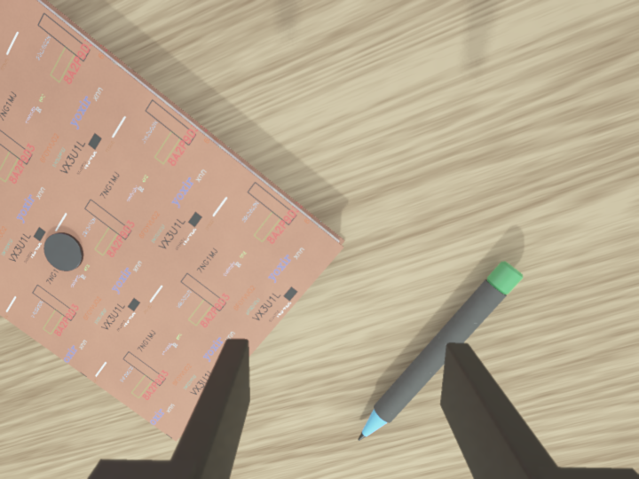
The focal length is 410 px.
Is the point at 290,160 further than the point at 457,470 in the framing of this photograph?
No

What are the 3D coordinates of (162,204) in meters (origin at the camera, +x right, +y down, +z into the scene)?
(-0.068, -0.015, 0.178)

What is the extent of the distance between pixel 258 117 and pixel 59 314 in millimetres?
135

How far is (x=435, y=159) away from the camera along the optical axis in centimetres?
17.3

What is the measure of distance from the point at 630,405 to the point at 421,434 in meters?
0.098

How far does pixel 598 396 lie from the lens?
19.3 centimetres

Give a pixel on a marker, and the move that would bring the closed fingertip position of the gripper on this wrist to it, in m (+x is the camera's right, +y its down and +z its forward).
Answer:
(436,346), offset (0.044, 0.006, 0.057)

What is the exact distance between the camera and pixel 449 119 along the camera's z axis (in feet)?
0.554

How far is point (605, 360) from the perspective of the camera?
7.42 inches

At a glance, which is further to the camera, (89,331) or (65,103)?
(89,331)

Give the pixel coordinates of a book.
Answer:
[135,223]

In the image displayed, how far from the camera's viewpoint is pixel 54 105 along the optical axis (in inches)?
6.77

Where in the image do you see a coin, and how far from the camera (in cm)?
(63, 251), 18.7 cm

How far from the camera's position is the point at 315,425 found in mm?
213

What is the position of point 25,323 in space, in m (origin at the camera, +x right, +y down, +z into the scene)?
(-0.145, 0.041, 0.201)

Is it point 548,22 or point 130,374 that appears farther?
point 130,374

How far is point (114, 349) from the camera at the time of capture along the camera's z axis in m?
0.200

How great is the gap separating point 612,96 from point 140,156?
19.3 centimetres

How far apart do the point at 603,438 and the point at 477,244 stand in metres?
0.118

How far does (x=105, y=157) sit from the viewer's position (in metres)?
0.176
